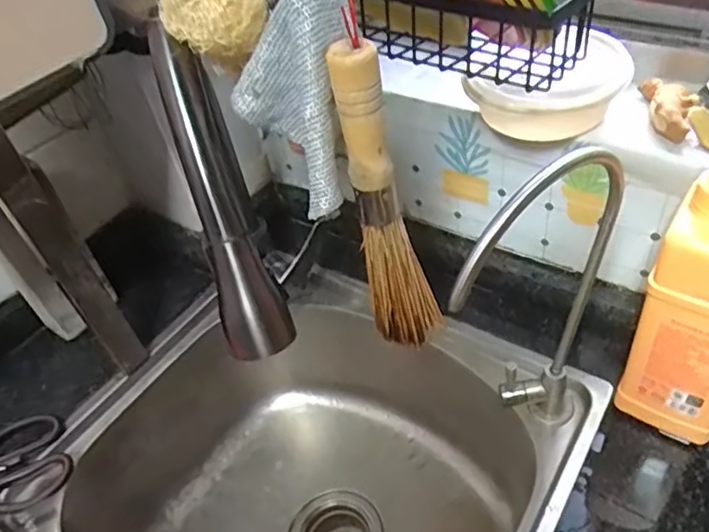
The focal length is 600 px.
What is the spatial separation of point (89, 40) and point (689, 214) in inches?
17.23

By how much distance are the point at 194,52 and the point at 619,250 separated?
40.8 centimetres

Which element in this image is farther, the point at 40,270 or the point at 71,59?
the point at 40,270

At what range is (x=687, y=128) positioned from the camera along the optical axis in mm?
465

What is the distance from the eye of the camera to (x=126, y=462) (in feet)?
2.225

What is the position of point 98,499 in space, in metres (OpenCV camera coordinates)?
(-0.270, 0.248, 0.660)

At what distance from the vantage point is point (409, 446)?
2.504ft

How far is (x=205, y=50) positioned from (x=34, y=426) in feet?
1.426

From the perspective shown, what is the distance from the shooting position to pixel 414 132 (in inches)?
24.83

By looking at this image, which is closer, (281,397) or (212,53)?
(212,53)

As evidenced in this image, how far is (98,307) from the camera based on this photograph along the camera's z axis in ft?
1.992

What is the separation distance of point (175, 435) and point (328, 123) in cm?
49.0

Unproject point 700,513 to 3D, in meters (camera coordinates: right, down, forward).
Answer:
(0.281, 0.201, 0.467)

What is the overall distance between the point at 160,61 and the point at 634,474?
49.1 centimetres

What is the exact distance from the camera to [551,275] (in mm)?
613

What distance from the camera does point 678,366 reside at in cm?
45.5

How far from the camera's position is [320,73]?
35.1 cm

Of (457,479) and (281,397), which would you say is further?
(281,397)

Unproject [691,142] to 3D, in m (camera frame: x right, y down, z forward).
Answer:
(0.281, -0.103, 0.482)

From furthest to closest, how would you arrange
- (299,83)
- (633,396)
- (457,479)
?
(457,479)
(633,396)
(299,83)

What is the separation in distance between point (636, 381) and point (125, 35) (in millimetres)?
537

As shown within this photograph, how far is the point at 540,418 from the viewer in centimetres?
56.4

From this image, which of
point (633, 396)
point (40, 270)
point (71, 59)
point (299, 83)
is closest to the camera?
point (299, 83)
